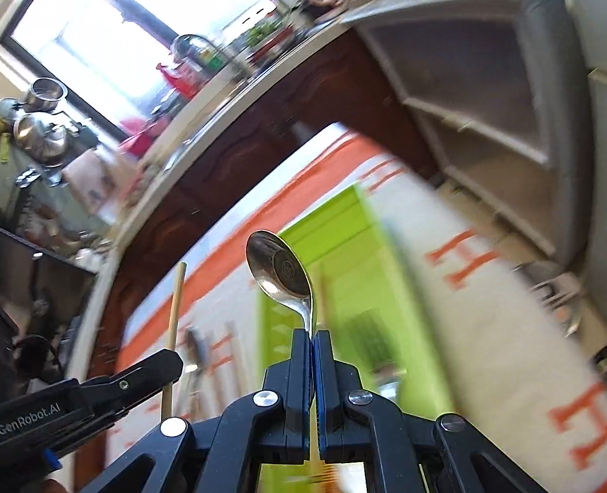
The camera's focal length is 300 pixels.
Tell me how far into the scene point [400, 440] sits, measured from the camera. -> 5.7 centimeters
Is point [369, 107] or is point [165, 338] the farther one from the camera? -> Point [369, 107]
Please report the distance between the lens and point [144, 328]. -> 54.9 centimeters
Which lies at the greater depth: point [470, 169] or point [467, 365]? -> Point [470, 169]
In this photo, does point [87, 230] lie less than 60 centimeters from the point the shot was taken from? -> No
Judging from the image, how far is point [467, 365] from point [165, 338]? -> 45.5 centimeters
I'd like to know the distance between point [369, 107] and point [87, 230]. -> 122.9 centimeters
